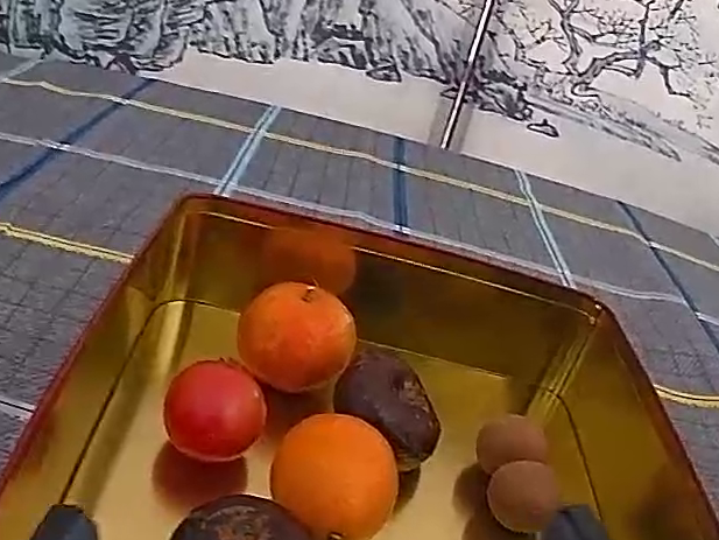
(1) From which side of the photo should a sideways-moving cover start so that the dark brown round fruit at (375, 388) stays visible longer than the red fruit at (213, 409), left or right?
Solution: Left.
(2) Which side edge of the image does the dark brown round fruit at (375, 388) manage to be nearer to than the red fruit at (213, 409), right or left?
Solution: Right.
